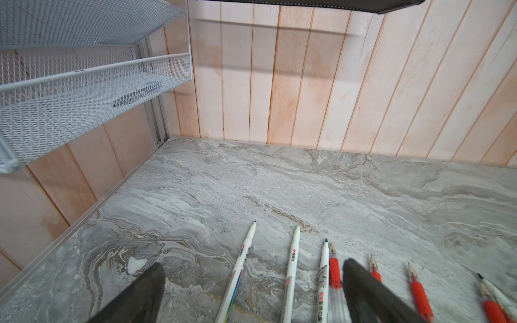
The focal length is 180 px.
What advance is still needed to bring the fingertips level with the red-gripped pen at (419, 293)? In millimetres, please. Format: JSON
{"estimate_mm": 51}
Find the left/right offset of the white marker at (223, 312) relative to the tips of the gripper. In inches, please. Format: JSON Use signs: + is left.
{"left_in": 1.1}
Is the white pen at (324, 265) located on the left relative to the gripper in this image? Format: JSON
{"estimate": false}
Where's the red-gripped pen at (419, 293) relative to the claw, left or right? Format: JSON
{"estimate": "right"}
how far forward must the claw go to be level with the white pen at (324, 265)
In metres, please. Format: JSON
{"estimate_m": 0.076}
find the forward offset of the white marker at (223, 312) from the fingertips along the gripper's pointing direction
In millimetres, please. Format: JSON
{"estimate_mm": 31}
